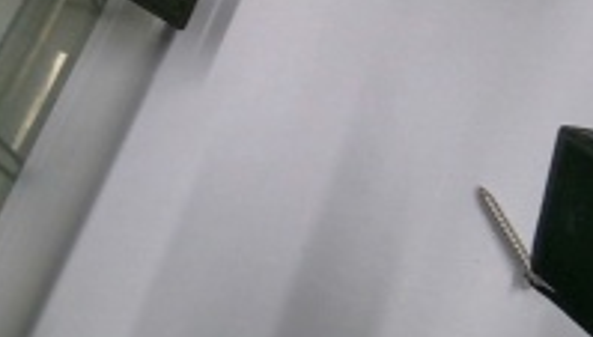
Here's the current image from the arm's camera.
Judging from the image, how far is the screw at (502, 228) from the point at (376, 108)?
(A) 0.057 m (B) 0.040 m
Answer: B
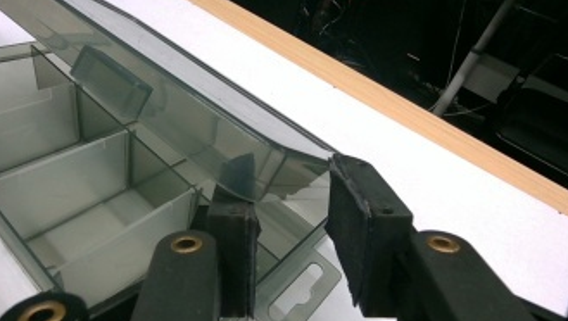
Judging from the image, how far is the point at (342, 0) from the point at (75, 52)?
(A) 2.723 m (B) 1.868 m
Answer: B
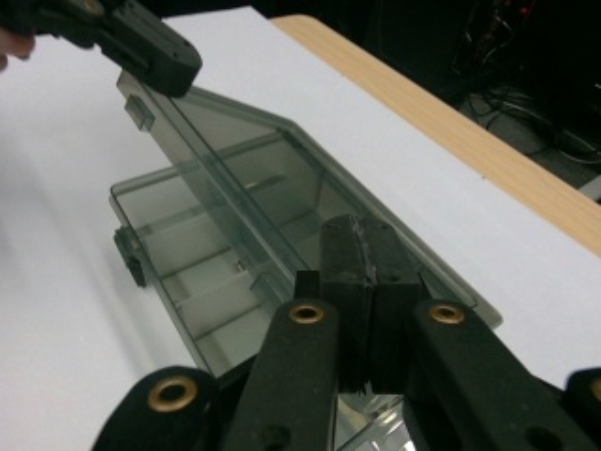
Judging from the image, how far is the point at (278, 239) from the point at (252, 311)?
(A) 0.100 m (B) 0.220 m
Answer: A
